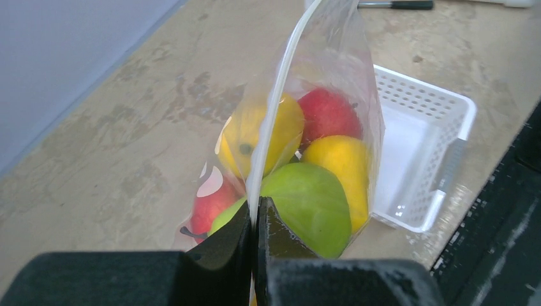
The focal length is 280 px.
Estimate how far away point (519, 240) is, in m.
0.387
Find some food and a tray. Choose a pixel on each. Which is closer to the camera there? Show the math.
Food: pixel (339, 153), depth: about 20.3 cm
Tray: pixel (429, 114), depth: about 44.5 cm
Depths: 20.3 < 44.5
Closer to the camera: food
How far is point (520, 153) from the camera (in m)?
0.428
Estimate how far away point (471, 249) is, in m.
0.394
